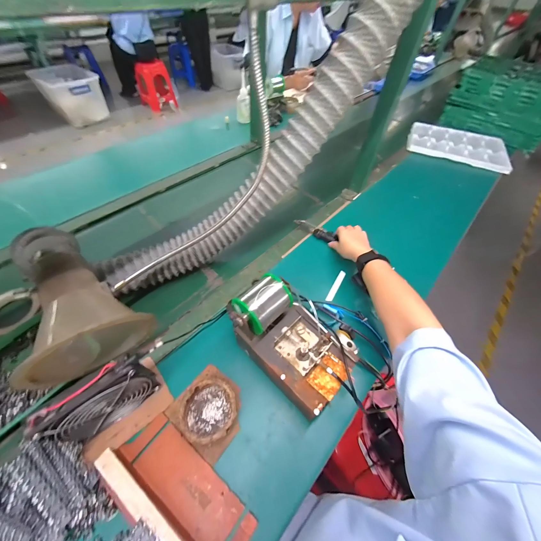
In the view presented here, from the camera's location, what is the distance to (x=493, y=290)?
1.431 metres

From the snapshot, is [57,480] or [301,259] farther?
[301,259]

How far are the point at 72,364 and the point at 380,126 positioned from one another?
0.838 m

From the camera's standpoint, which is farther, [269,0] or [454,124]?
[454,124]

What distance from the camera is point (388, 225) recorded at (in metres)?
0.782

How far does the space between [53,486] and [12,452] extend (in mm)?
81

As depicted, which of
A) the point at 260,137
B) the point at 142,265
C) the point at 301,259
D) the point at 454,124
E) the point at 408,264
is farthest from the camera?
the point at 454,124

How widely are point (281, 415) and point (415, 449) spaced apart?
7.60 inches

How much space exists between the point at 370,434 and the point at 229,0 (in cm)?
81.2

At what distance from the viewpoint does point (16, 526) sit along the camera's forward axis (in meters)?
0.274

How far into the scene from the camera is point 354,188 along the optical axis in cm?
76.1

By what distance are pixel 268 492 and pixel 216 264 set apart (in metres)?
0.429

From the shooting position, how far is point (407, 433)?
26.7 cm

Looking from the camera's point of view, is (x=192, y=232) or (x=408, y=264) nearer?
(x=192, y=232)

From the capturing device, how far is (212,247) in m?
0.509

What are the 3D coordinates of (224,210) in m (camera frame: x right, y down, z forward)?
(-0.098, -0.127, 0.500)

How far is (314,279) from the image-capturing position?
558 mm

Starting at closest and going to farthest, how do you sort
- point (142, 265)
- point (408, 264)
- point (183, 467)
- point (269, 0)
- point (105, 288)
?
point (269, 0) → point (183, 467) → point (105, 288) → point (142, 265) → point (408, 264)

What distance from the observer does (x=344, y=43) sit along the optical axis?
14.64 inches

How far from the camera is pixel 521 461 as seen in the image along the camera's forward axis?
0.172m

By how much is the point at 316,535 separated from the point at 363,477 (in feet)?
1.308

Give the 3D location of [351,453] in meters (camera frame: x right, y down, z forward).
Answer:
(0.197, 0.445, 0.574)

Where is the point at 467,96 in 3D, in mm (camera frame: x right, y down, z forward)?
(872, -770, 1048)
